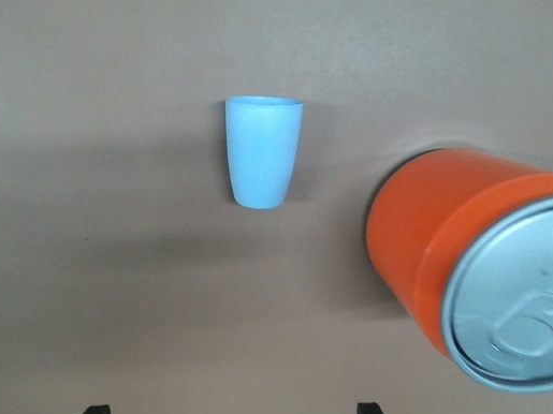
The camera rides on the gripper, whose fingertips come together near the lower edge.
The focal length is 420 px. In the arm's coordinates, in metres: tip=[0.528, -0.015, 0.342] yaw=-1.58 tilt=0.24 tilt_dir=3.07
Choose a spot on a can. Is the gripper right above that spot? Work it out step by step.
Can: pixel (475, 279)
Going straight down, the gripper lands at: (254, 206)
Error right in the image ≈ 0.166 m
Error up in the image ≈ -0.008 m
Image right, in the arm's axes = (cos(yaw), sin(yaw)) = (cos(-1.58), sin(-1.58)) = (-0.009, -1.000)
Image up, in the arm's axes = (-sin(yaw), cos(yaw)) = (1.000, -0.009)
Move = error right × image right + error up × image up = 0.166 × (-0.009, -1.000) + (-0.008) × (1.000, -0.009) = (-0.009, -0.166) m
New position = tip + move = (0.528, -0.015) + (-0.009, -0.166) = (0.519, -0.181) m
Distance to move = √((-0.009)² + (-0.166)²) = 0.166 m
Lined up (within 0.02 m)? 0.166 ≥ 0.02, so no
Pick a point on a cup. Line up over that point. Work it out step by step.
Cup: pixel (263, 150)
Going straight down, the gripper lands at: (254, 206)
Error right in the image ≈ 0.011 m
Error up in the image ≈ 0.071 m
Image right, in the arm's axes = (cos(yaw), sin(yaw)) = (cos(-1.58), sin(-1.58)) = (-0.009, -1.000)
Image up, in the arm's axes = (-sin(yaw), cos(yaw)) = (1.000, -0.009)
Move = error right × image right + error up × image up = 0.011 × (-0.009, -1.000) + 0.071 × (1.000, -0.009) = (0.071, -0.012) m
New position = tip + move = (0.528, -0.015) + (0.071, -0.012) = (0.599, -0.027) m
Distance to move = √(0.071² + (-0.012)²) = 0.072 m
Lined up before moving (within 0.02 m)? 0.072 ≥ 0.02, so no
